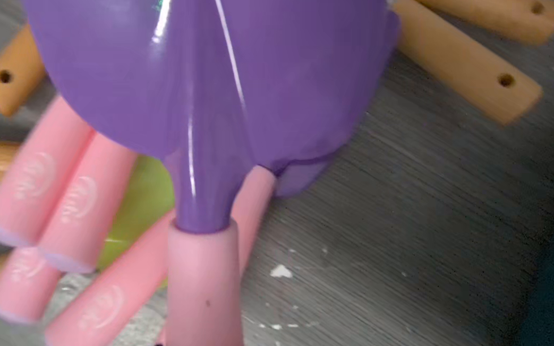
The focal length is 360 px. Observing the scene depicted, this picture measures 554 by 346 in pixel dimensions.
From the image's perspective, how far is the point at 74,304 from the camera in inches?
5.58

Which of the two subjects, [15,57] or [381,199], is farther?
[381,199]

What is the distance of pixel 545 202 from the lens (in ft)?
0.743

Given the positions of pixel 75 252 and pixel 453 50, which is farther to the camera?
pixel 453 50

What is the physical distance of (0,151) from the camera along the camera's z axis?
16.3cm

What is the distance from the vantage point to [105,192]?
0.144 metres

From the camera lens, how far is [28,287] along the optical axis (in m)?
0.139

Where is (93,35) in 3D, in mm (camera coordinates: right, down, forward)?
(-39, -27, 70)

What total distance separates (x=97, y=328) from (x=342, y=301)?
12.9 centimetres

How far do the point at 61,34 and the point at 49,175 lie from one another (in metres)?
0.088

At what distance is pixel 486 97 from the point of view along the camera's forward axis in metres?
0.189

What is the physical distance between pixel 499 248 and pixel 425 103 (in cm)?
8.4

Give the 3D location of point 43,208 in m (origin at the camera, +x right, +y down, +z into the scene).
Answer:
(-0.097, 0.014, 0.134)

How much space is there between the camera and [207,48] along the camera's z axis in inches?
2.83

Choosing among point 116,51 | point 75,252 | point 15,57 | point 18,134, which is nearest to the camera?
point 116,51

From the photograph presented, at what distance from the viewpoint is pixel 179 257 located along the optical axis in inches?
3.18

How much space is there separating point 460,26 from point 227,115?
0.644 feet
